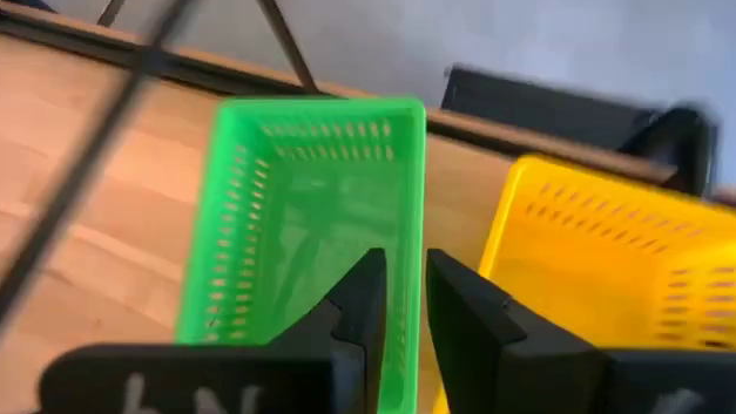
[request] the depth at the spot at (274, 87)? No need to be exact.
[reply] 32 cm
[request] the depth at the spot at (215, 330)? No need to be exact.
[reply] 20 cm
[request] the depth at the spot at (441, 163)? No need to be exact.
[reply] 28 cm
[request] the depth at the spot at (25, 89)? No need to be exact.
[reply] 36 cm
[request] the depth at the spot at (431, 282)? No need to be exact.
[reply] 9 cm
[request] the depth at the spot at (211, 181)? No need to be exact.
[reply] 20 cm
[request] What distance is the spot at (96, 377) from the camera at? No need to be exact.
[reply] 3 cm
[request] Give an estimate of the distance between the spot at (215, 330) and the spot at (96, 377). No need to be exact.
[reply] 19 cm
